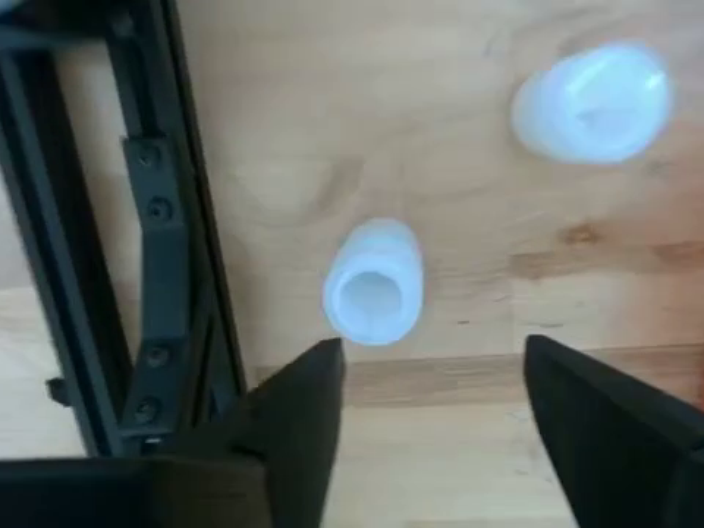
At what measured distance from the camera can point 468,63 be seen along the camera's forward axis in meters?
0.19

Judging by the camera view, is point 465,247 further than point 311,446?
Yes

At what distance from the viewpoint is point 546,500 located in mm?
253

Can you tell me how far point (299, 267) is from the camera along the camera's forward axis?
0.765 feet

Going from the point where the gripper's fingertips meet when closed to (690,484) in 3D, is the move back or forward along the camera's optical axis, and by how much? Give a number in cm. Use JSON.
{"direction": "back", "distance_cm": 5.5}

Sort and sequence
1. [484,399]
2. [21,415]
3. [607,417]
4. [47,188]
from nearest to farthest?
[607,417]
[47,188]
[484,399]
[21,415]

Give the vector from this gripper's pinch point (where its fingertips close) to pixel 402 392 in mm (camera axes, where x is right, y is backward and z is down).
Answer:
(8, -138, 47)

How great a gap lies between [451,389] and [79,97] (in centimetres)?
21.7

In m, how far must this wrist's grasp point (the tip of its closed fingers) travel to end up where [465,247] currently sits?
0.12

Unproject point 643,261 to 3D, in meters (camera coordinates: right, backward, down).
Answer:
(0.132, -0.204, -0.001)

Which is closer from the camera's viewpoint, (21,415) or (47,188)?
(47,188)

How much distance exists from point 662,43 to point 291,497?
8.21 inches

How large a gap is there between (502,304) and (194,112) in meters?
0.16

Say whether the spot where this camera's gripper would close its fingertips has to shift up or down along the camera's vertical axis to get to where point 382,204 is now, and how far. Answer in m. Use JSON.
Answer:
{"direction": "up", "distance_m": 0.047}

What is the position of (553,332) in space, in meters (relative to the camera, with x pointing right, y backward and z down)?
(0.098, -0.222, 0.033)

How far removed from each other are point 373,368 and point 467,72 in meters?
0.15

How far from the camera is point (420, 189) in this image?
0.21m

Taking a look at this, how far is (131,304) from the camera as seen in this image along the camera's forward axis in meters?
0.23

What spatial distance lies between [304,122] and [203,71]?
4.9 centimetres

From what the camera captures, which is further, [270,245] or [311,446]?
[270,245]

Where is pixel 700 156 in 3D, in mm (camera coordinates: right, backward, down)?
(146, -186, -45)

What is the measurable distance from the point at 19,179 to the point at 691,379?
310 mm

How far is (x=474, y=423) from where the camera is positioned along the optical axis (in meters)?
0.24

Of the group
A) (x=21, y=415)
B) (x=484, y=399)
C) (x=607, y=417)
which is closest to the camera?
(x=607, y=417)

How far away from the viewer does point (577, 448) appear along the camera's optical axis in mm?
80

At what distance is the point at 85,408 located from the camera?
0.765 feet

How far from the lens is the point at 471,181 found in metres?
0.21
